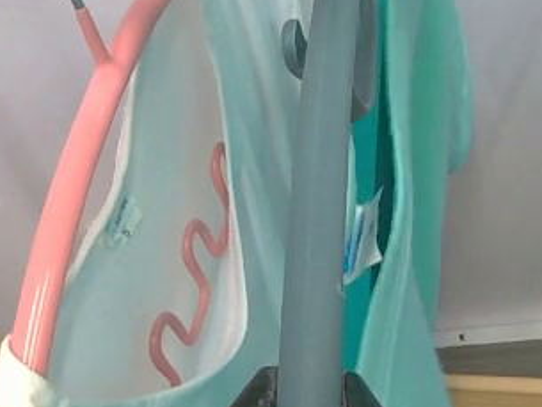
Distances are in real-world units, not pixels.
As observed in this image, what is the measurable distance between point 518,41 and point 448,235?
19.7 centimetres

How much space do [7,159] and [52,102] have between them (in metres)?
0.074

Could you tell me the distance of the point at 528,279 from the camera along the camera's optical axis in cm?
66.2

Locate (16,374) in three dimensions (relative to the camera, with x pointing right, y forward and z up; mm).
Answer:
(-54, 148, -36)

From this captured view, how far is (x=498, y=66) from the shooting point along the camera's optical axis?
0.496 meters

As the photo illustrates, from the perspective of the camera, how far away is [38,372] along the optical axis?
0.486 feet

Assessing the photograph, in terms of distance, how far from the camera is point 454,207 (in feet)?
1.953

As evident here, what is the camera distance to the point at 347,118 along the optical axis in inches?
5.09

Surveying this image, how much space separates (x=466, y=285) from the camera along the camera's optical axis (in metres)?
0.671

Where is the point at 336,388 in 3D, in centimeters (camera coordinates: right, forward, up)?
(1.0, 10.8, -2.9)

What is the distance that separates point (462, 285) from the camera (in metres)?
0.671

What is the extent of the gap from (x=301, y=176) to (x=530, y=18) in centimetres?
40.5

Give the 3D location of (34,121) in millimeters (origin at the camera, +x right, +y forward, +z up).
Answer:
(-176, 548, 60)

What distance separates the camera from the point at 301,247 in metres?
0.114

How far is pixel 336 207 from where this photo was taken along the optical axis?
119mm
